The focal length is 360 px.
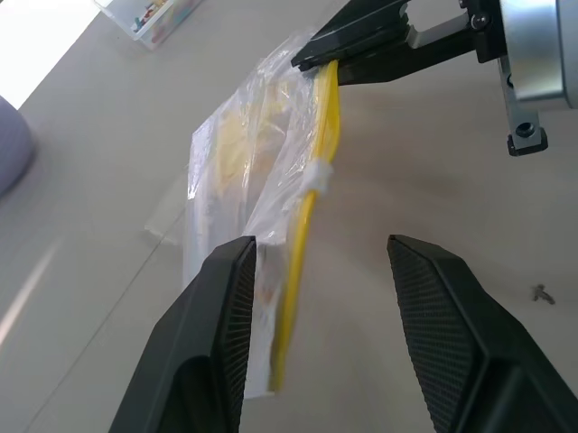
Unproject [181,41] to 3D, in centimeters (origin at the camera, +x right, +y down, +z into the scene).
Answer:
(-11.1, -19.0, 36.6)

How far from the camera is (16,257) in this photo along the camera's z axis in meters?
0.329

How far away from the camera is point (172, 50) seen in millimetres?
366

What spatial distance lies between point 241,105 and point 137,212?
127mm

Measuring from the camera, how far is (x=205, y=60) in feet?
1.071

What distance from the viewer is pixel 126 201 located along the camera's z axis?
287mm

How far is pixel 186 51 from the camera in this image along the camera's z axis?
0.351 meters

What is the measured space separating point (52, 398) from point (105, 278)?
0.083 meters

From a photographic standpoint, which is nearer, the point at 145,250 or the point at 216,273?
the point at 216,273

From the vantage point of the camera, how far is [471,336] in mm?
62

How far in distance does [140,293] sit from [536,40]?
0.788ft

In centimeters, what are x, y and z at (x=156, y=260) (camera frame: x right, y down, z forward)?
(-9.0, 2.6, 24.4)

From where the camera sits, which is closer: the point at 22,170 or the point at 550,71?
the point at 550,71

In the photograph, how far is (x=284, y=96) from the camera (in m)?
0.176

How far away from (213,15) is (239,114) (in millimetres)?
216

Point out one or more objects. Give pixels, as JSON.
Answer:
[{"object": "clear plastic bag", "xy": [244, 171]}]

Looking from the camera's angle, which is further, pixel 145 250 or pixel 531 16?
pixel 145 250

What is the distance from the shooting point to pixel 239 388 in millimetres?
70
